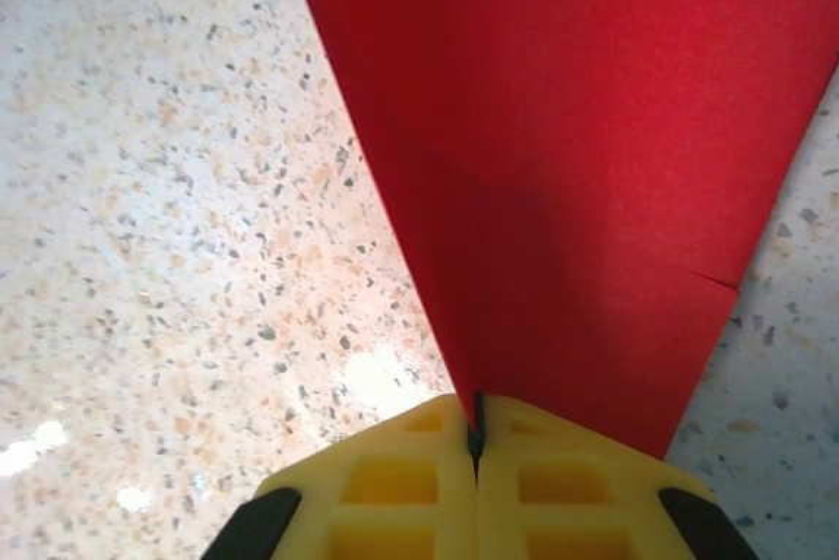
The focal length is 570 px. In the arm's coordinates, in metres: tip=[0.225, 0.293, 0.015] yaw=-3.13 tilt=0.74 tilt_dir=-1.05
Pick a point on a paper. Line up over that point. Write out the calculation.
Paper: at (585, 108)
Going straight down, the gripper lands at: (491, 421)
Gap right in the image ~ 0.020 m
Gap up in the image ~ 0.052 m
Image right, in the arm's axes = (cos(yaw), sin(yaw)) = (cos(-3.13), sin(-3.13)) = (-1.000, -0.012)
Image up, in the arm's axes = (-sin(yaw), cos(yaw)) = (0.012, -1.000)
Move = gap right * image right + gap up * image up = 0.020 * (-1.000, -0.012) + 0.052 * (0.012, -1.000) = (-0.019, -0.052) m
New position = tip + move = (0.225, 0.293) + (-0.019, -0.052) = (0.206, 0.241) m
Length of the move = sqrt((-0.019)**2 + (-0.052)**2) = 0.055 m
Lined up to begin with (within 0.02 m)? 0.055 >= 0.02, so no
